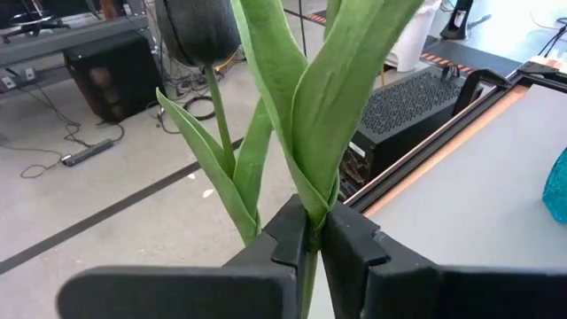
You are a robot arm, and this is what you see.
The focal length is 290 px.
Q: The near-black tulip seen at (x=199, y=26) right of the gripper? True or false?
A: false
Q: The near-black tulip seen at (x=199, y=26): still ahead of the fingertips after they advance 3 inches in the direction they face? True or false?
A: false
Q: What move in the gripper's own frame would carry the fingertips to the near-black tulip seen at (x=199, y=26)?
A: left: 1.9 inches, then up: 2.7 inches, then forward: 1.7 inches
